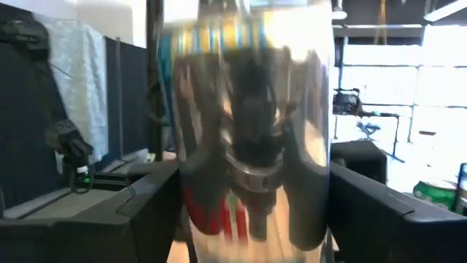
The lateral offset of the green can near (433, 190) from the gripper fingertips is 12.2 inches to the right.
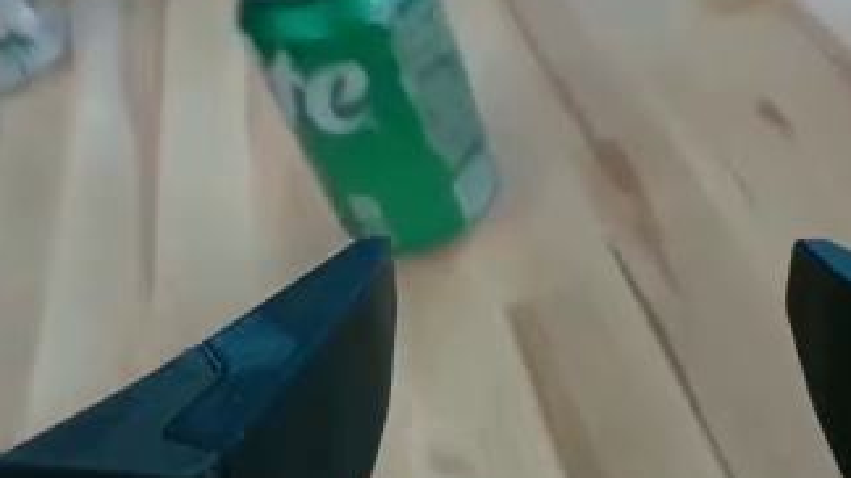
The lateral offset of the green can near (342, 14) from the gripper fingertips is 2.7 inches to the left.
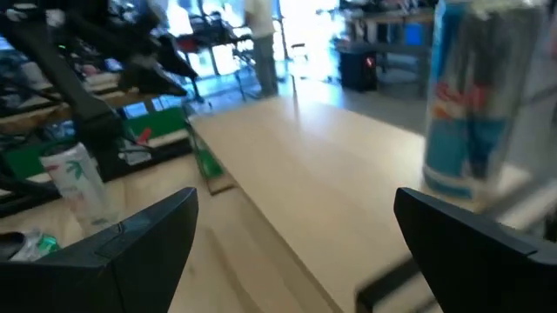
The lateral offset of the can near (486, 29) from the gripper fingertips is 4.2 inches to the right.
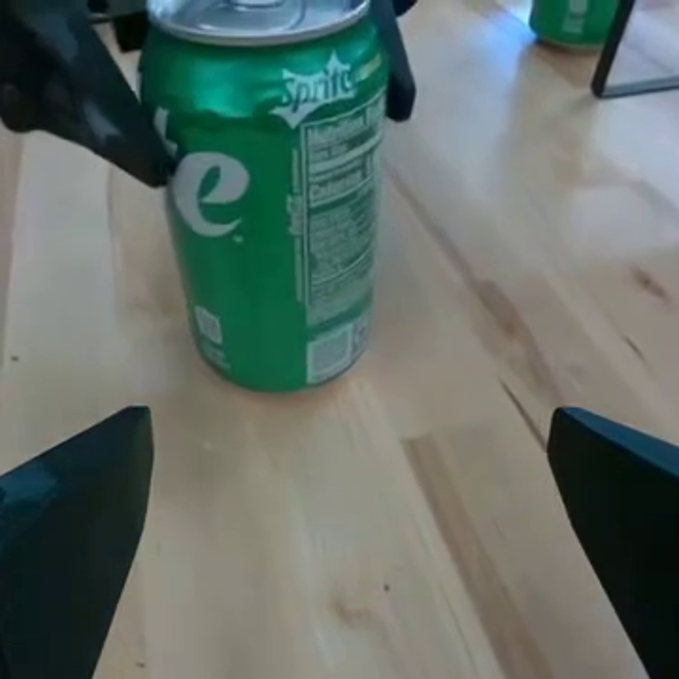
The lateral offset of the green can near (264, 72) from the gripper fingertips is 0.8 inches to the left.
